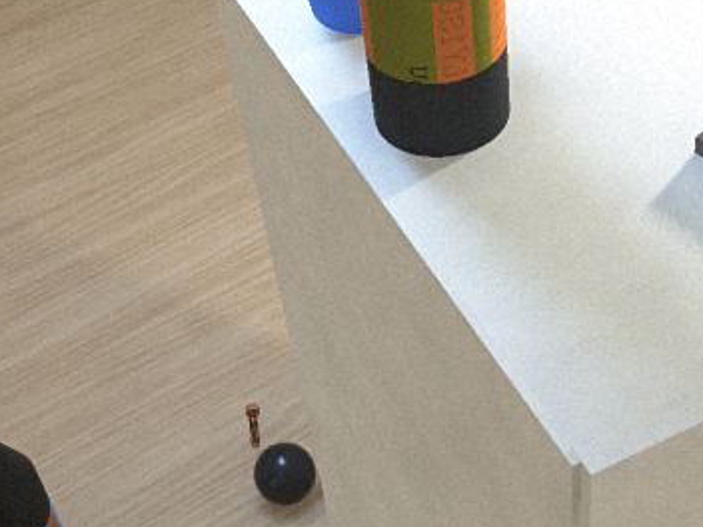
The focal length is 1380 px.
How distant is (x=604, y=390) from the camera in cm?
49.0

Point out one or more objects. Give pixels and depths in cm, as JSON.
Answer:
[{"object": "ball", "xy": [284, 474], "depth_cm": 116.6}]

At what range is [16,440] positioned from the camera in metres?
1.287

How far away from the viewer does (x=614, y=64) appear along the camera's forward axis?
2.023 ft

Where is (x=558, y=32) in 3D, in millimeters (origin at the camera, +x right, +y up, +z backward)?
(96, 108, -638)

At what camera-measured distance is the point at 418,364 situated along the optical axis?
0.619 m

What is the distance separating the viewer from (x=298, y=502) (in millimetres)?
1188

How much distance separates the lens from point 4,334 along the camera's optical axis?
1.382 metres

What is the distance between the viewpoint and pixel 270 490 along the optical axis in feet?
3.838

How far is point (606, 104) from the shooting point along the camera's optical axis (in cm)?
59.8

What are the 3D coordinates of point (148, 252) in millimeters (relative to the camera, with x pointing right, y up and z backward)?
(-208, 12, -1440)
